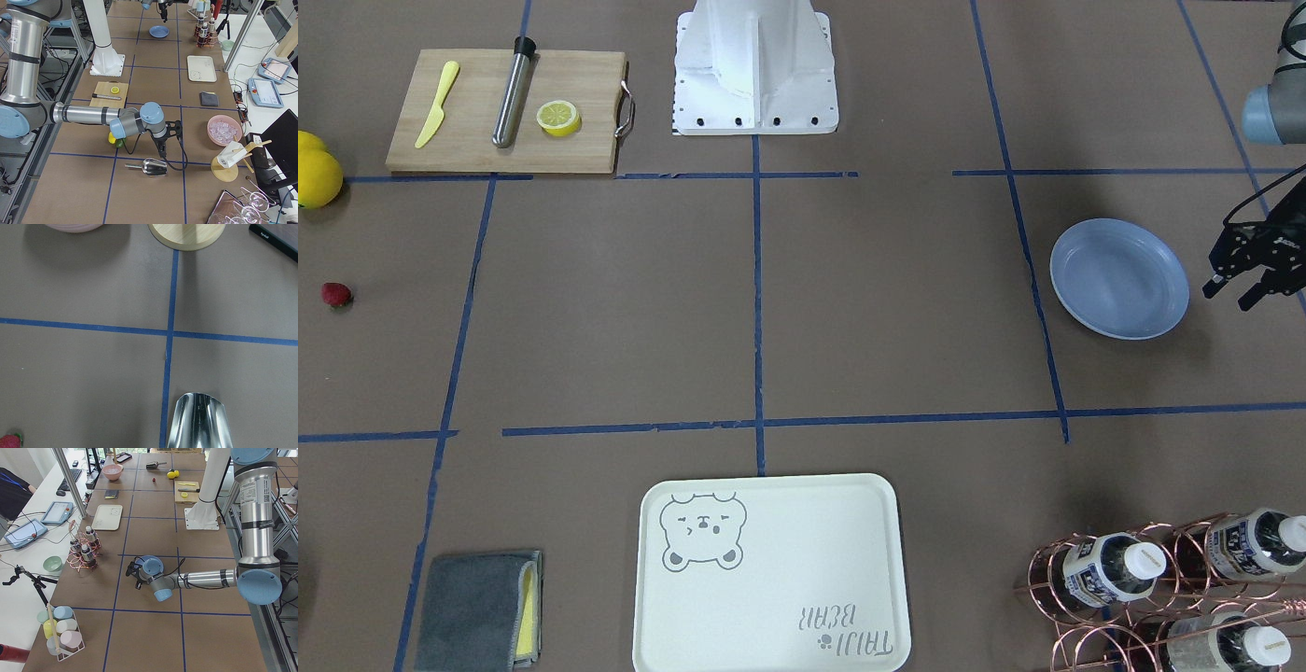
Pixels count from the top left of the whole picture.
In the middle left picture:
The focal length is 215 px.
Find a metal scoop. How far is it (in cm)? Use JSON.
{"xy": [198, 422], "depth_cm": 32.3}
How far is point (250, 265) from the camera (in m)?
0.385
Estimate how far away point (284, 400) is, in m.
0.341
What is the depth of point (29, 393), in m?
0.351
